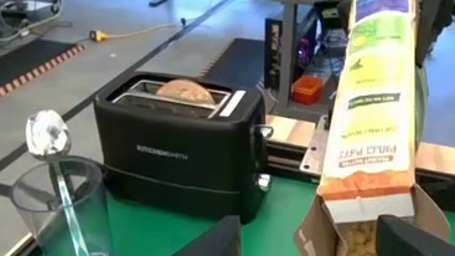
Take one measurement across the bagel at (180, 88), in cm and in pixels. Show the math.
Real size ≈ 7.2 cm
Edges: (161, 86), (210, 93)
Apparent size = √((210 - 161)² + (93 - 86)²) = 49 px
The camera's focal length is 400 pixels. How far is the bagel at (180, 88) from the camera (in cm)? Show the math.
Depth = focal length · real size / apparent size = 400 · 7.2 / 49 = 58.8 cm
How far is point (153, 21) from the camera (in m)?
3.937
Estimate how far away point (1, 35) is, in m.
3.449
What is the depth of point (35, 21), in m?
3.740
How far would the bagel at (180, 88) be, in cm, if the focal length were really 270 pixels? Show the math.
Depth = focal length · real size / apparent size = 270 · 7.2 / 49 = 39.7 cm
